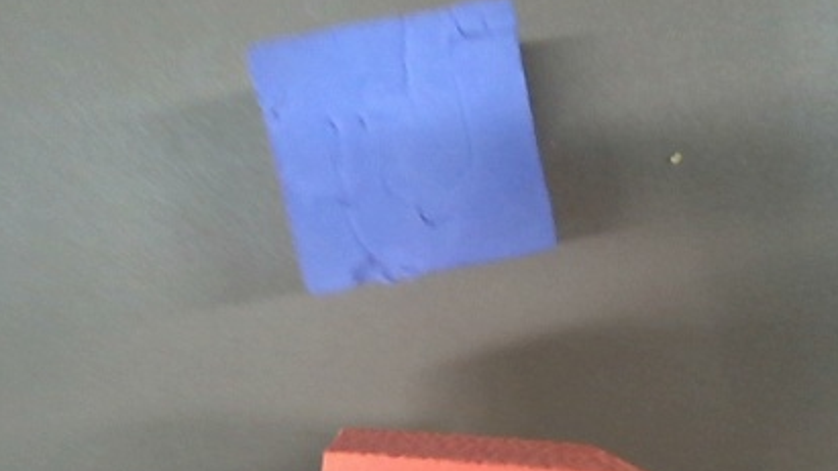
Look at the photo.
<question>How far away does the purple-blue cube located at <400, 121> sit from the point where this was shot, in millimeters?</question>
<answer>That's 185 millimeters.</answer>
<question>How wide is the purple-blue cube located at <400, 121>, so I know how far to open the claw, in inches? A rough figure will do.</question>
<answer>Looks like 2 inches.</answer>
